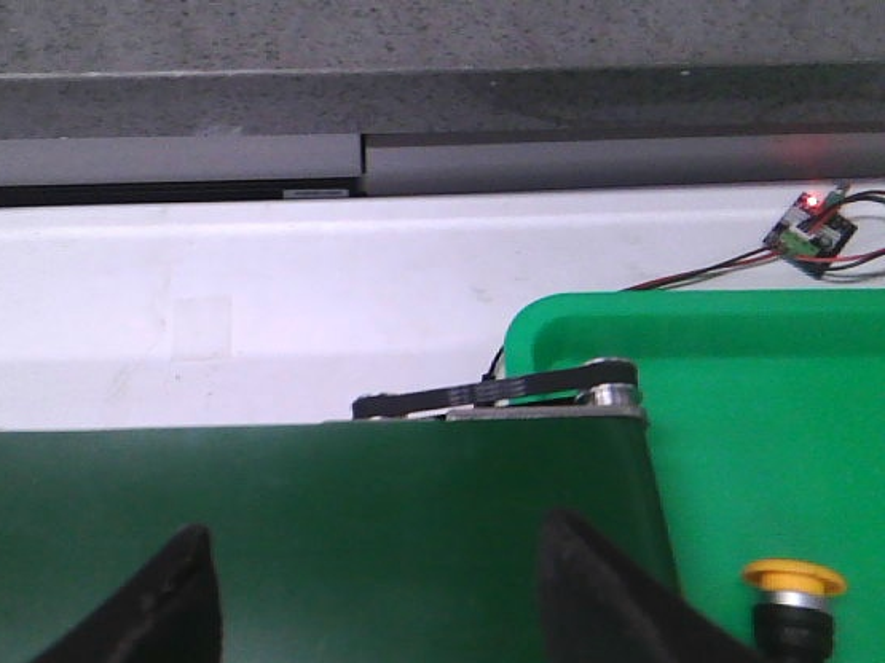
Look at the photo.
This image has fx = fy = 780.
the green tray at (763, 383) left/right of gripper: Right
remaining stroke from the jaw tips to the green tray at (763, 383): 26.1 centimeters
